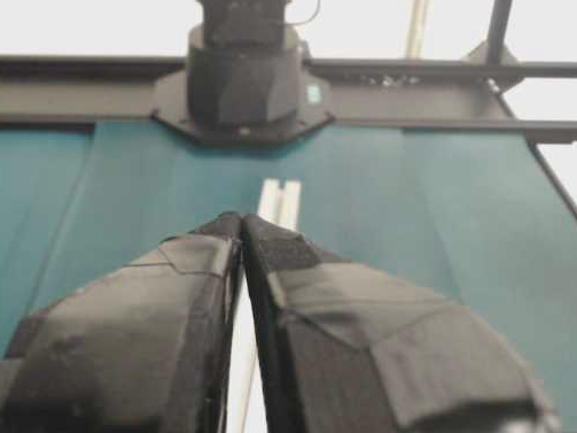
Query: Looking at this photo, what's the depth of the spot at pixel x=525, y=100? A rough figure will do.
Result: 0.96m.
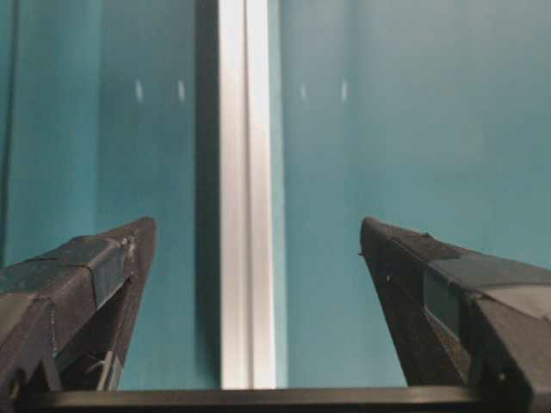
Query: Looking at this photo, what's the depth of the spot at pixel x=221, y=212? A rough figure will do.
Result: 0.37m.
